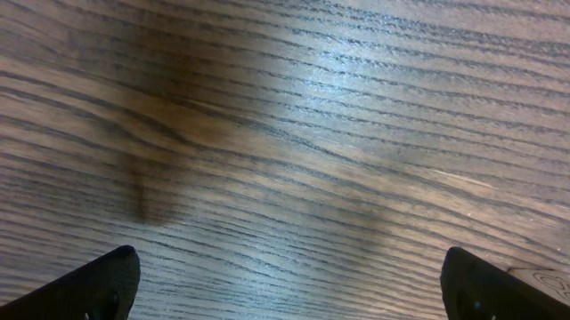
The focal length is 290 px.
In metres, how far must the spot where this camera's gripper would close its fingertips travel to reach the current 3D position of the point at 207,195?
0.04

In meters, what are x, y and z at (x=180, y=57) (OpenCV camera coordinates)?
(-0.036, -0.035, 0.097)

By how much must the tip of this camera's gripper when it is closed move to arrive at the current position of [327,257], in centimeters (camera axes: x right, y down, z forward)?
(1.9, 0.8, 2.9)

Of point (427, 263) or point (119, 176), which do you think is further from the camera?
point (427, 263)

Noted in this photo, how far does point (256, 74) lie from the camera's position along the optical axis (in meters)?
0.10

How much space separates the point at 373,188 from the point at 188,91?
0.08 metres

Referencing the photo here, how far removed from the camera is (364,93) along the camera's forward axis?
0.354 feet

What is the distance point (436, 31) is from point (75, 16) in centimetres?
12.3

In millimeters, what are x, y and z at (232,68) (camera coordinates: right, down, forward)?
(-19, -32, 100)

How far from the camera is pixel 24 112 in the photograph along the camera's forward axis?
0.10m

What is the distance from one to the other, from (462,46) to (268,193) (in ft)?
0.30

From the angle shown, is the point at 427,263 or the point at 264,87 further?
the point at 427,263

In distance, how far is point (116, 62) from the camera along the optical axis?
95 mm

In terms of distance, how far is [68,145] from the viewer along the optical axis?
100 millimetres

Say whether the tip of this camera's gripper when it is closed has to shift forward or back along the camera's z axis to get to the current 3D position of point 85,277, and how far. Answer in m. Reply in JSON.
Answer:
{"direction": "back", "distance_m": 0.024}

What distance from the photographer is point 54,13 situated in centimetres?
9.0

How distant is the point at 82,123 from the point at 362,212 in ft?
0.36

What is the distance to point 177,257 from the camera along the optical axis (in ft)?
0.38

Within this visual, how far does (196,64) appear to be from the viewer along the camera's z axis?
0.10 metres

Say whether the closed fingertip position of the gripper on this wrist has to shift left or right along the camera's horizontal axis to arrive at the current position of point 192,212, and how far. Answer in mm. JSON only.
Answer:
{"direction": "left", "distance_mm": 35}

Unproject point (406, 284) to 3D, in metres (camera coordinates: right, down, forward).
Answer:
(0.056, 0.058, 0.134)

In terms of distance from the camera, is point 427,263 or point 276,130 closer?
point 276,130

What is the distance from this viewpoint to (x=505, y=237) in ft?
0.44

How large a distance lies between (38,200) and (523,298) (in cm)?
14.8
